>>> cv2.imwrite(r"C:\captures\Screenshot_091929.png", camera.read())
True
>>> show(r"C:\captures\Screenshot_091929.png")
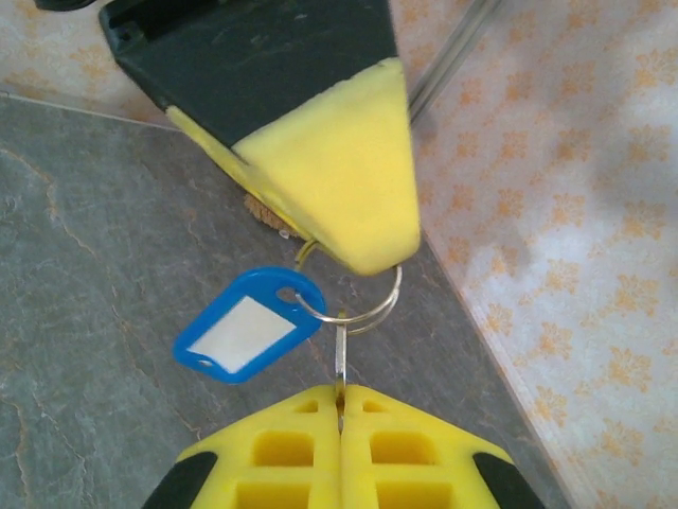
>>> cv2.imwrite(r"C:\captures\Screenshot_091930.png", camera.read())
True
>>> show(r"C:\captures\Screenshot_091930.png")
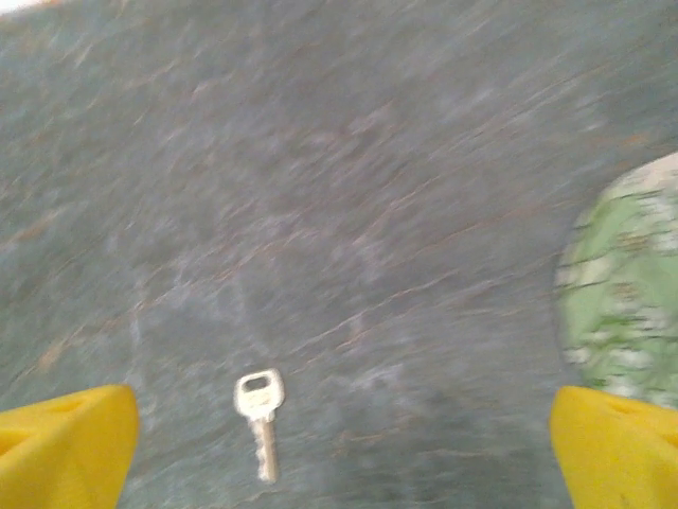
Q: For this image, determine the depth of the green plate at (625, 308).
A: 189 millimetres.
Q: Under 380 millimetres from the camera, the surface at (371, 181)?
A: Yes.
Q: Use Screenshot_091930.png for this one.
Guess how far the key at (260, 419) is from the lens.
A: 212 millimetres.
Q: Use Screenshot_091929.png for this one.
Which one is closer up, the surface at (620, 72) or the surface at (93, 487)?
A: The surface at (93, 487).
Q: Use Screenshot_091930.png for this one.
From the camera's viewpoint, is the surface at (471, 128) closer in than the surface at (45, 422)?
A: No.
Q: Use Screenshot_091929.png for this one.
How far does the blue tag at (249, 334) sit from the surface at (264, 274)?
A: 16 millimetres.
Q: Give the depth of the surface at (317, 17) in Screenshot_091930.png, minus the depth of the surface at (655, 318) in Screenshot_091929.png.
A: -194 millimetres.
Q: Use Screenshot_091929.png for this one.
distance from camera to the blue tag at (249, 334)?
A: 95 millimetres.
